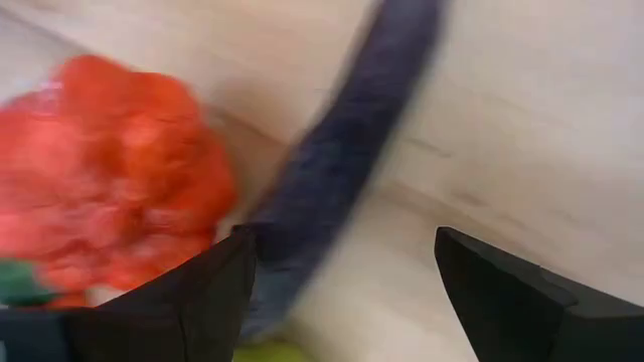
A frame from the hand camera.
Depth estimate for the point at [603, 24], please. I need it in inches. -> Depth: 4 in.
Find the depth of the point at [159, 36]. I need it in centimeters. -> Maybe 15 cm.
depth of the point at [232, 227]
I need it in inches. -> Close to 5 in.
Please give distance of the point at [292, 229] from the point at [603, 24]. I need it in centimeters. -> Around 11 cm.
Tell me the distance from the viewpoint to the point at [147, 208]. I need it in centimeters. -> The point at [147, 208] sits about 11 cm away.
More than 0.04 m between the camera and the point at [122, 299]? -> Yes.
